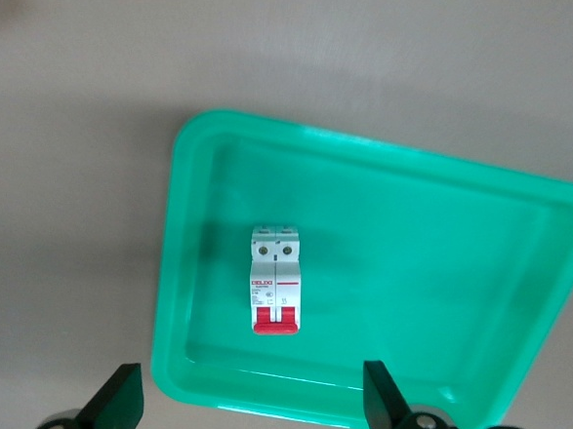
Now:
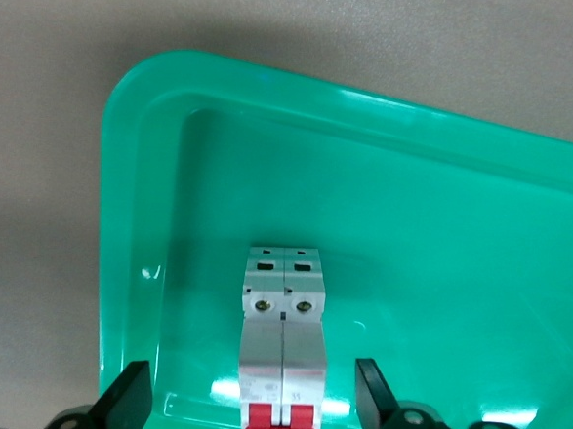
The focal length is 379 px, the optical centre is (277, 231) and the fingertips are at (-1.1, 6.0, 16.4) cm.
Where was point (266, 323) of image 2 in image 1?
[265, 262]
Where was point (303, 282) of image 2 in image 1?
[286, 237]
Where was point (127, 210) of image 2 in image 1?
[183, 202]
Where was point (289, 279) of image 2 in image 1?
[278, 236]
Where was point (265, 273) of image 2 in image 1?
[263, 234]
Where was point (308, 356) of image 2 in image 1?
[291, 275]
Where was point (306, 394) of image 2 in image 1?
[290, 299]
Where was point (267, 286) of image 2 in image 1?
[265, 239]
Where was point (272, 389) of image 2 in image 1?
[270, 296]
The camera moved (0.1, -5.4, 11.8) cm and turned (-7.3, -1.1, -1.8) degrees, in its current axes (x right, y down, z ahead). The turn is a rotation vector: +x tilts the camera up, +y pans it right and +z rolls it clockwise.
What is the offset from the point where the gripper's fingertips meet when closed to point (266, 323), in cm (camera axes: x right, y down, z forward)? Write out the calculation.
Match in image 1: (265, 262)
Lens distortion: small
Without the rotation = (265, 262) rotated by (7.3, 1.1, 1.8) degrees = (272, 213)
Shift in y = 213 - 323 = -110 px
Pixels from centre = 213 - 231 = -18 px
Depth = (focal length * move down - pixels from centre * move ahead) / shift = (379 * (-5.4) - (-18) * 11.8) / (-110) = (-2046.6 - (-212.4)) / (-110) = -1834.2 / (-110) = 16.7 cm
Right of the camera = (x - centre x) * depth / focal length = (266 - 277) * 16.7 / 379 = -0.5 cm
Down from the camera = (y - centre y) * depth / focal length = (323 - 231) * 16.7 / 379 = 4.1 cm
Offset = (right, down, depth) - fingertips = (-0.5, 4.1, 16.7) - (-1.1, 6.0, 16.4) = (0.6, -1.9, 0.3) cm
If I closed now, would that point be between the fingertips? no
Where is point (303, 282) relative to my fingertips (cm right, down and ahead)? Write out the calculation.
Match in image 1: (286, 237)
Lens distortion: small
Without the rotation = (286, 237) rotated by (7.3, 1.1, 1.8) degrees = (294, 189)
Shift in y = 189 - 282 = -93 px
Pixels from centre = 189 - 231 = -42 px
Depth = (focal length * move down - pixels from centre * move ahead) / shift = (379 * (-5.4) - (-42) * 11.8) / (-93) = (-2046.6 - (-495.6)) / (-93) = -1551 / (-93) = 16.7 cm
Right of the camera = (x - centre x) * depth / focal length = (303 - 277) * 16.7 / 379 = 1.1 cm
Down from the camera = (y - centre y) * depth / focal length = (282 - 231) * 16.7 / 379 = 2.2 cm
Offset = (right, down, depth) - fingertips = (1.1, 2.2, 16.7) - (-1.1, 6.0, 16.4) = (2.2, -3.8, 0.3) cm
If I closed now, would that point be between the fingertips? no
